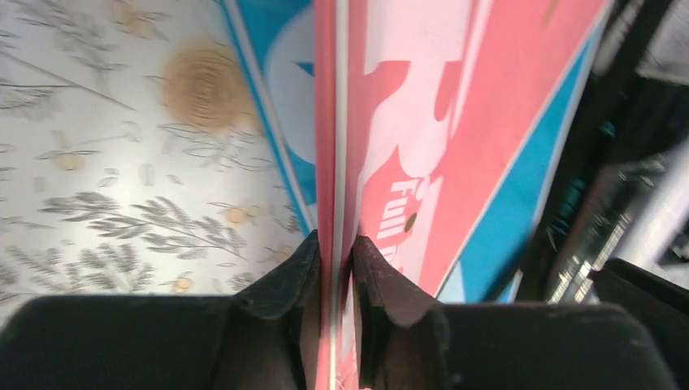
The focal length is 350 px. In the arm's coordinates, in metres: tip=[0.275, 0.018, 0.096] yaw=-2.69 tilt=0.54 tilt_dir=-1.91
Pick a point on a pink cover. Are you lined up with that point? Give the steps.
Pink cover: pixel (460, 62)
Going straight down, the gripper lands at: (295, 177)
Gap right in the image ≈ 0.078 m
Gap up in the image ≈ 0.064 m
Image right, in the arm's axes = (cos(yaw), sin(yaw)) = (cos(-2.69), sin(-2.69)) = (-0.900, -0.436)
Image up, in the arm's axes = (-sin(yaw), cos(yaw)) = (0.436, -0.900)
Move = gap right * image right + gap up * image up = 0.078 * (-0.900, -0.436) + 0.064 * (0.436, -0.900) = (-0.042, -0.092) m
New position = tip + move = (0.275, 0.018) + (-0.042, -0.092) = (0.233, -0.074) m
Length of the move = sqrt((-0.042)^2 + (-0.092)^2) = 0.101 m
Lined up (within 0.02 m)? 0.101 >= 0.02, so no
